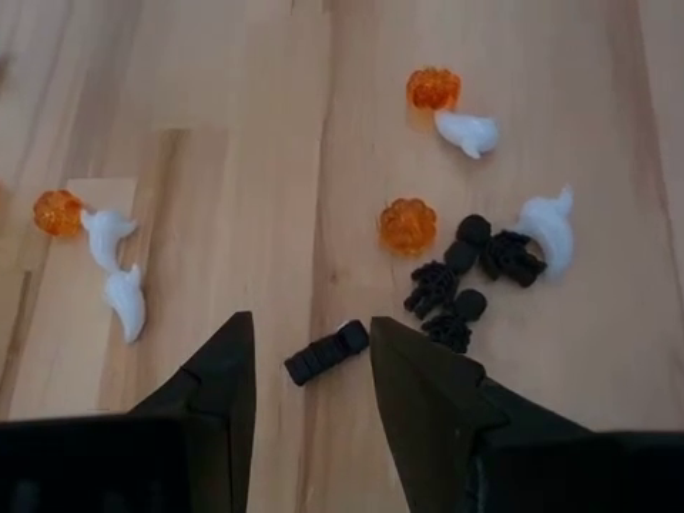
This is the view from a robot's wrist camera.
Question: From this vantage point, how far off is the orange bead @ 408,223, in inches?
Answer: 7.3 in

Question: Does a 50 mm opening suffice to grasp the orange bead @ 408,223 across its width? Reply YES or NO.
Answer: YES

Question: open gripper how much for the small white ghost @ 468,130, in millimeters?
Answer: 15 mm

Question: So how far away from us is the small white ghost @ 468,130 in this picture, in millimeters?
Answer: 190 mm

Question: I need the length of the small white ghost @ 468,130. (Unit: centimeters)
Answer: 2.4 cm

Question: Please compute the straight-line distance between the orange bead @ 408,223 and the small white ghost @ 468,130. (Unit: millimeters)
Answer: 47 mm

